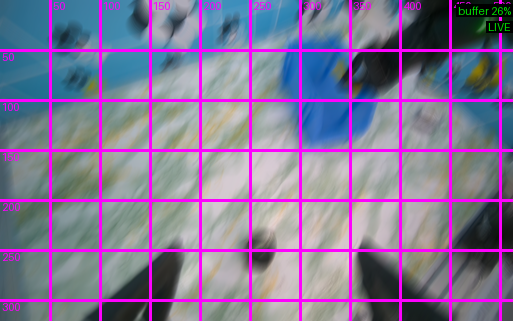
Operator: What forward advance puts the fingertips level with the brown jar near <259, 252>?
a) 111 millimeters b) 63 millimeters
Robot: a
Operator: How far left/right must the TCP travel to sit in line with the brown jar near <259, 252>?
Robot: 5 millimeters left.
